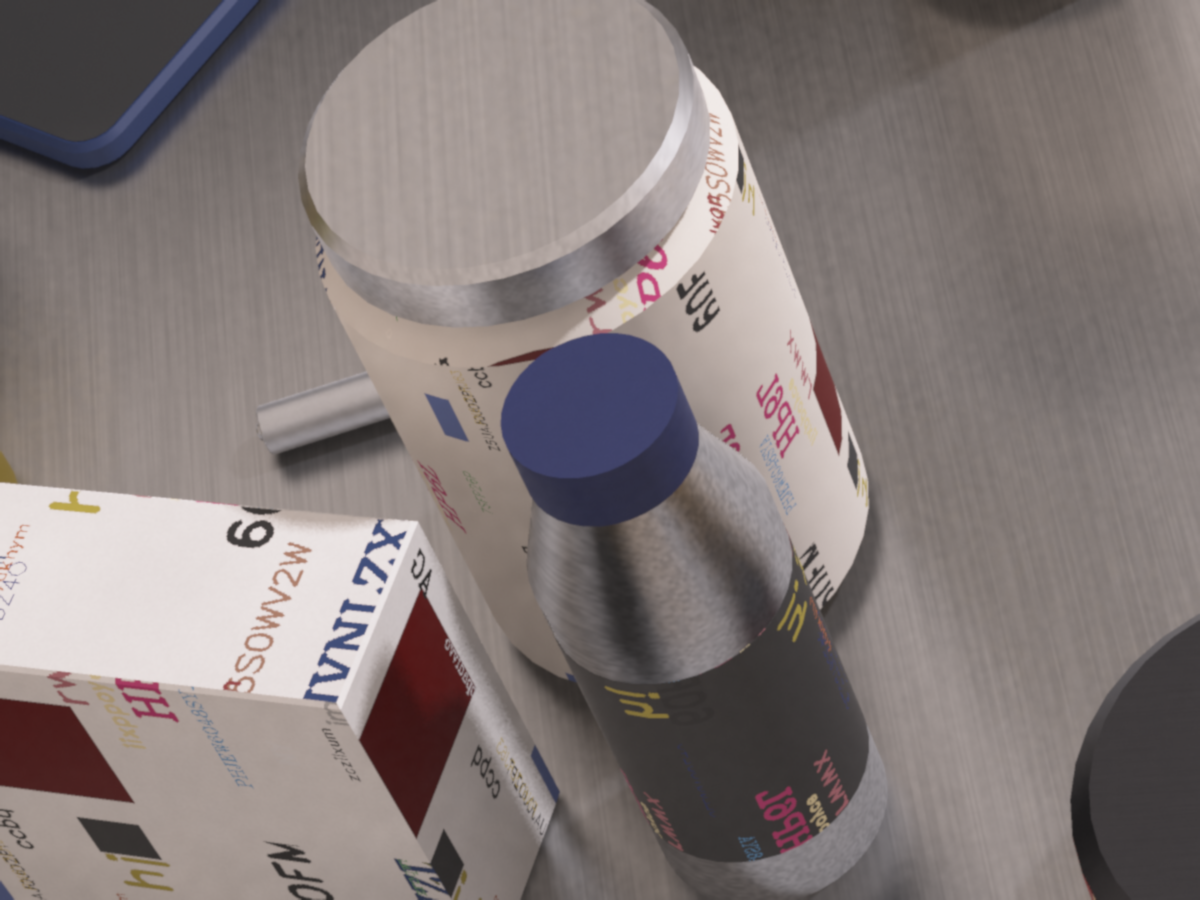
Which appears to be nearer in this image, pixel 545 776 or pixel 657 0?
pixel 545 776

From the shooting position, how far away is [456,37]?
0.71m

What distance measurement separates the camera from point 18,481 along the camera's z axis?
85.1 centimetres

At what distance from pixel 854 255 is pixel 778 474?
101mm

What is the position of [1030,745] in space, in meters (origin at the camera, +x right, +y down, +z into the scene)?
(0.078, 0.054, 0.737)

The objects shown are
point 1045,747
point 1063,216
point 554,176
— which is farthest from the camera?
point 1063,216

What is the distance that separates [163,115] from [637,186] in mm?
255

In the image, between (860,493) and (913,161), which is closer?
(860,493)

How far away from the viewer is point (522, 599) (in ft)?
2.46

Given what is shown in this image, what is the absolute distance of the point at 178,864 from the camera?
74.3 centimetres

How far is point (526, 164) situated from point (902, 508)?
0.425 ft

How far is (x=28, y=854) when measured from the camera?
760mm

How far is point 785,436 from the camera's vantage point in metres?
0.73

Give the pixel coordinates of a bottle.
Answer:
(690, 626)

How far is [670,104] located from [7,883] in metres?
0.21

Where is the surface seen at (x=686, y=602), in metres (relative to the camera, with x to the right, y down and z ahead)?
(0.014, 0.025, 0.667)

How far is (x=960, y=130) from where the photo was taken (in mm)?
836

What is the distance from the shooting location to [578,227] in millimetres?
676
